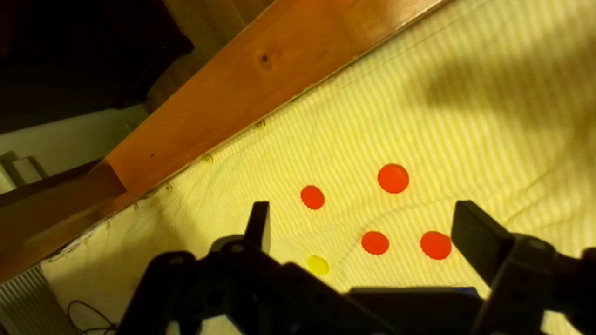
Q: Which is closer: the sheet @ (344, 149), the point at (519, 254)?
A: the point at (519, 254)
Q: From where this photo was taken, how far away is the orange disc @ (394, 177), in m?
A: 0.357 m
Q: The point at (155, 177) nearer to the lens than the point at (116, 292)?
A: yep
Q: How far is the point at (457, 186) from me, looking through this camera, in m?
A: 0.329 m
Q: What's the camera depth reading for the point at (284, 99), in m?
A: 0.285 m
